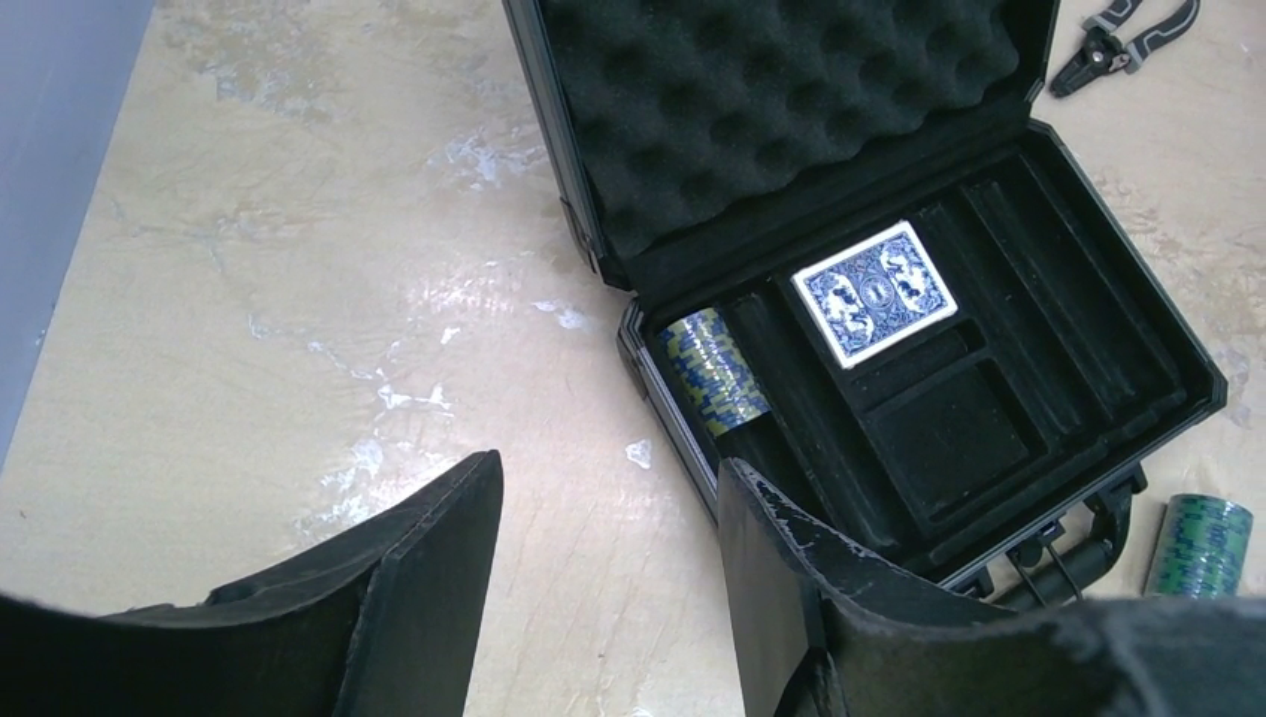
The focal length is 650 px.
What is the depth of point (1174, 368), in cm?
40.2
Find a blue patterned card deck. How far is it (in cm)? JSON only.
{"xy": [872, 290], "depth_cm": 39.8}
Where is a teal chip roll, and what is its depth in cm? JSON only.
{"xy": [709, 365], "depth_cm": 35.3}
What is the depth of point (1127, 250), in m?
0.40
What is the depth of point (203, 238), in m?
0.38
